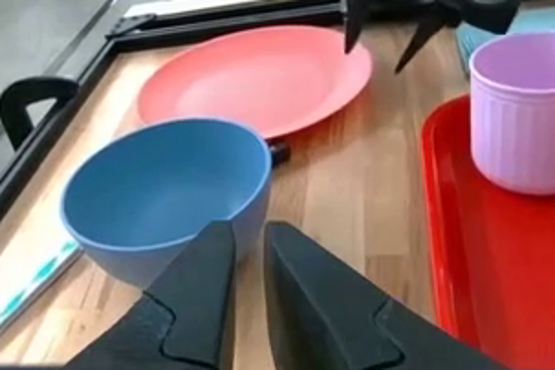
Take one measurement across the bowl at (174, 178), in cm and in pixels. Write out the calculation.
Physical size ≈ 14.4 cm
Opposite edges: (69, 229), (270, 171)
Apparent size = √((270 - 69)² + (229 - 171)²) = 209 px
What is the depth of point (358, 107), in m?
0.567
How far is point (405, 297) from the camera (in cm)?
37.0
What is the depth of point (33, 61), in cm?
336.9
